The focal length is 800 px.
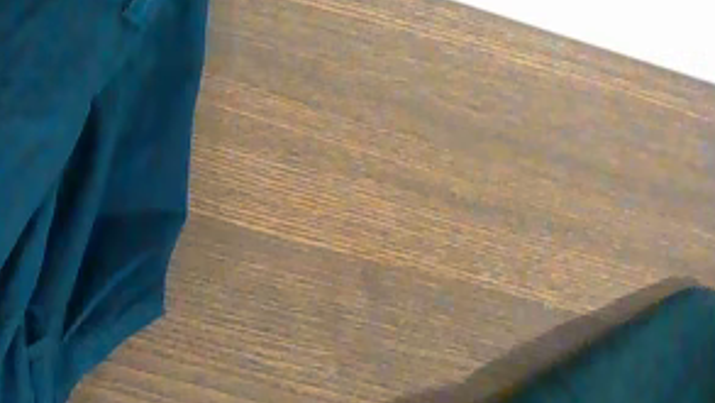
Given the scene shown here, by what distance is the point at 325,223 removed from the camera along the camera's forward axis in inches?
13.53

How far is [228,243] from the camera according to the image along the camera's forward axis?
324 millimetres

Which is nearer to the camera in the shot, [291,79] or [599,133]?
[291,79]

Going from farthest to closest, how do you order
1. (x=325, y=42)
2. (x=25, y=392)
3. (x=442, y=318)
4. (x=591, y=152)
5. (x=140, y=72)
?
1. (x=591, y=152)
2. (x=325, y=42)
3. (x=442, y=318)
4. (x=140, y=72)
5. (x=25, y=392)

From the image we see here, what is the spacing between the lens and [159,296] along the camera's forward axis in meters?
0.265

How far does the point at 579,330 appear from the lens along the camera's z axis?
0.366 meters

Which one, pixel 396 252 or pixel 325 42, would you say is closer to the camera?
pixel 396 252

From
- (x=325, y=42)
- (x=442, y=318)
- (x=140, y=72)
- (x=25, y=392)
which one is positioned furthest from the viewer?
(x=325, y=42)

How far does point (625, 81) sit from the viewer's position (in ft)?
1.424

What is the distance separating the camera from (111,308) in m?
0.264

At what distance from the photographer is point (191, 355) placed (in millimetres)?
301

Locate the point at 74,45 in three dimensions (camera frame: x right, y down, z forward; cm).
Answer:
(-10.4, -5.8, 28.4)

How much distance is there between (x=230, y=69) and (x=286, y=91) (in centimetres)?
2.7

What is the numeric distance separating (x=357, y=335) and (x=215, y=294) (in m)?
0.061

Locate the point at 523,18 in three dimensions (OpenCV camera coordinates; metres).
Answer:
(0.083, -0.093, 0.429)

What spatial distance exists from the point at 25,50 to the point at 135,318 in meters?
0.106

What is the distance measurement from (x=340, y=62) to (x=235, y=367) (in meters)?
0.154

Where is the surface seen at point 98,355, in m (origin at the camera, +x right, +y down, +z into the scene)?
(-0.091, 0.054, 0.268)

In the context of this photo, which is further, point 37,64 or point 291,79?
point 291,79

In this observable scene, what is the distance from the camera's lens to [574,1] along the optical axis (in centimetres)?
41.6

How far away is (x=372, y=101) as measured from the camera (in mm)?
376

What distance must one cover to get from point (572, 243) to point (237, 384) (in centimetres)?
17.3

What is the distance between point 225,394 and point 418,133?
6.03 inches
